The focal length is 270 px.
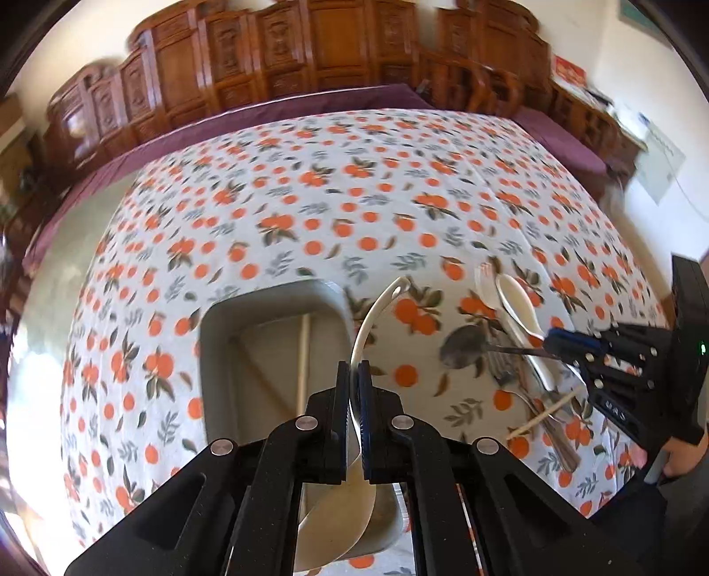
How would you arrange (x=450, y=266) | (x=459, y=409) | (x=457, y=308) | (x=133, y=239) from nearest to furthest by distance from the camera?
1. (x=459, y=409)
2. (x=457, y=308)
3. (x=450, y=266)
4. (x=133, y=239)

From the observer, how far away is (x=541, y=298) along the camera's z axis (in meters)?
0.267

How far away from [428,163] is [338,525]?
46.8cm

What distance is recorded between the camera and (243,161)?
1.365 ft

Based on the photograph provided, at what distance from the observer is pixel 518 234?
12.49 inches

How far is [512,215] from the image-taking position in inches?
13.25

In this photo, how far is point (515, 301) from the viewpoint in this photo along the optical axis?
21.3cm

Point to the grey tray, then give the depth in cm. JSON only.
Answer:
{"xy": [208, 355], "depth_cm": 19.8}

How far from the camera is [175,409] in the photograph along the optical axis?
0.696ft

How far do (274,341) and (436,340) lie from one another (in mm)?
152

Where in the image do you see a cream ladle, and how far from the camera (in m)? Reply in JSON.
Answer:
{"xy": [363, 329], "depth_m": 0.146}

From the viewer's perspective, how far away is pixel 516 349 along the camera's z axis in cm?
23.3

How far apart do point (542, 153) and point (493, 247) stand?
1.380ft

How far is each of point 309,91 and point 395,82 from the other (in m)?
0.384

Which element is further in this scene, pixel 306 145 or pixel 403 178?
pixel 306 145

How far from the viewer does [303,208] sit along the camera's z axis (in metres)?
0.340

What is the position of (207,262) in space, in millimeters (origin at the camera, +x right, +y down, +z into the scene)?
(-182, -49, 301)

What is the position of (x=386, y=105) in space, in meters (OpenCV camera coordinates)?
(0.114, -0.701, 0.788)

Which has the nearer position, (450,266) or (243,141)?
(450,266)
